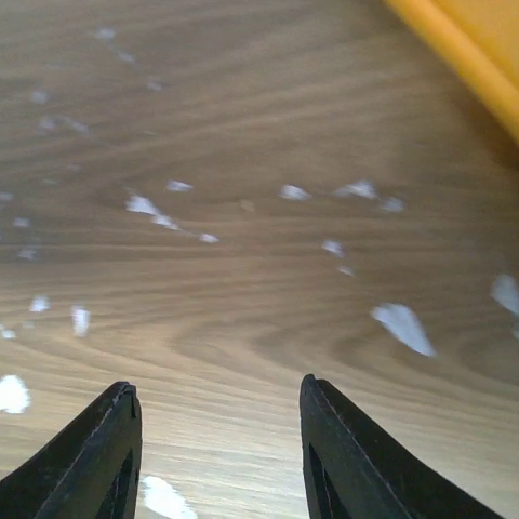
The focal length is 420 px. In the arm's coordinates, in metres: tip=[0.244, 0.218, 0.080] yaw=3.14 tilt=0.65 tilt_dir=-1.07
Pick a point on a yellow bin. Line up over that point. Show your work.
Yellow bin: pixel (516, 40)
Going straight down, the gripper lands at: (284, 364)
Offset right in the image ≈ 0.078 m
Offset up in the image ≈ 0.101 m
Image right, in the arm's axes = (cos(yaw), sin(yaw)) = (cos(3.14), sin(3.14)) = (-1.000, 0.002)
Image up, in the arm's axes = (-sin(yaw), cos(yaw)) = (-0.002, -1.000)
Move = offset right * image right + offset up * image up = 0.078 * (-1.000, 0.002) + 0.101 * (-0.002, -1.000) = (-0.078, -0.101) m
Target = tip + move = (0.244, 0.218) + (-0.078, -0.101) = (0.166, 0.117) m
Length of the move = sqrt((-0.078)^2 + (-0.101)^2) = 0.128 m
Lined up before moving (within 0.02 m)? 0.128 >= 0.02, so no
